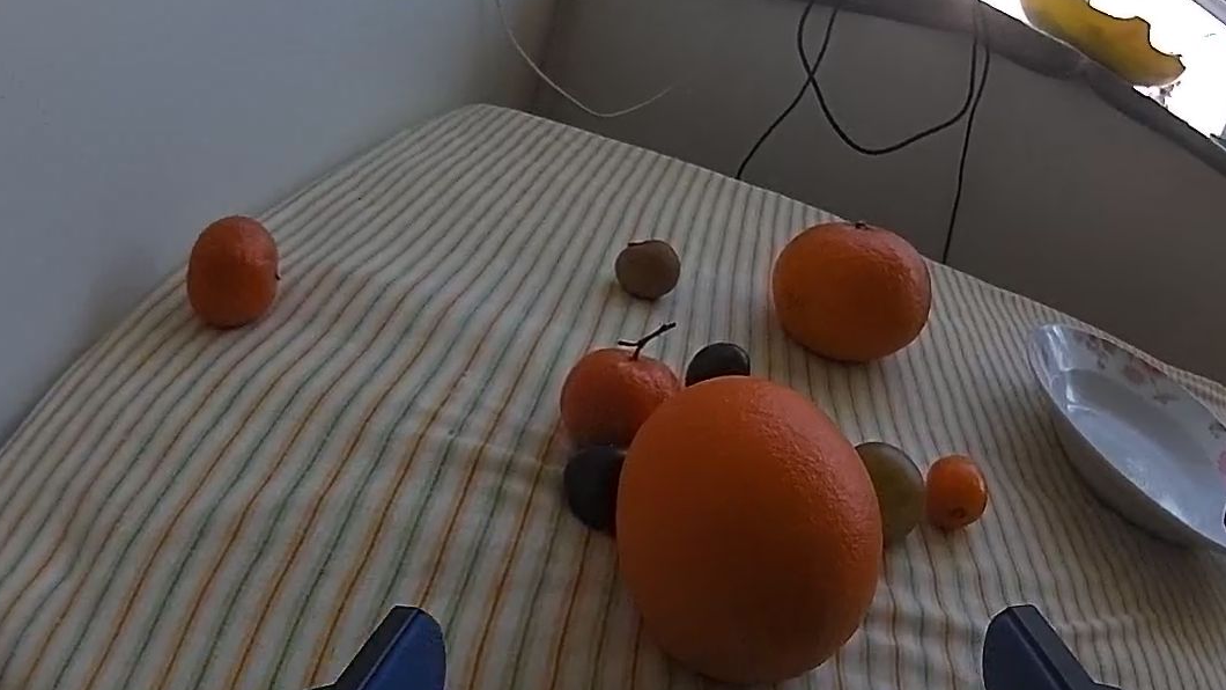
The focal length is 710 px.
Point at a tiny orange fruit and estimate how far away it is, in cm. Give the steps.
Pixel: (958, 493)
Edge pixels: (957, 454), (957, 530)
Size in the image = 530 - 454 = 76 px
Real size ≈ 2.7 cm
Distance from the camera = focal length × real size / size in the image = 710 × 2.7 / 76 = 25.2 cm
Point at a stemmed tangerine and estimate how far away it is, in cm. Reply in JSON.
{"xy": [614, 393], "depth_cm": 20.4}
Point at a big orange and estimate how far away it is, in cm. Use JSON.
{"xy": [747, 526], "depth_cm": 14.7}
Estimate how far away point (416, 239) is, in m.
0.285
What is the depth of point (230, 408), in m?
0.178
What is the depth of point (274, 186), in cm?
27.4
